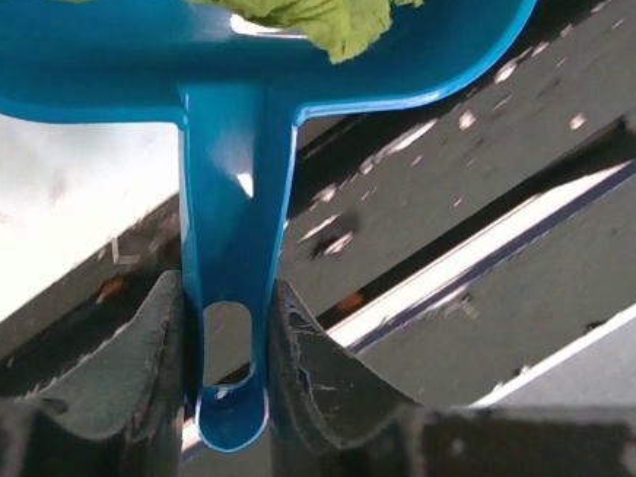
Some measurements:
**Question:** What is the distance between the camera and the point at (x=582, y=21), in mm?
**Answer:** 189 mm, roughly.

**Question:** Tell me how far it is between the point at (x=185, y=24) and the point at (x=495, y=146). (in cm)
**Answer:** They're about 11 cm apart.

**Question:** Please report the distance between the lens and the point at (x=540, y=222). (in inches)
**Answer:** 9 in.

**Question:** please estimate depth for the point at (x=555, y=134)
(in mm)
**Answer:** Roughly 206 mm.

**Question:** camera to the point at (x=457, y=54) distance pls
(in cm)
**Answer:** Depth: 12 cm.

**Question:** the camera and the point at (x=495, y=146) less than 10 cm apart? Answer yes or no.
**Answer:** no

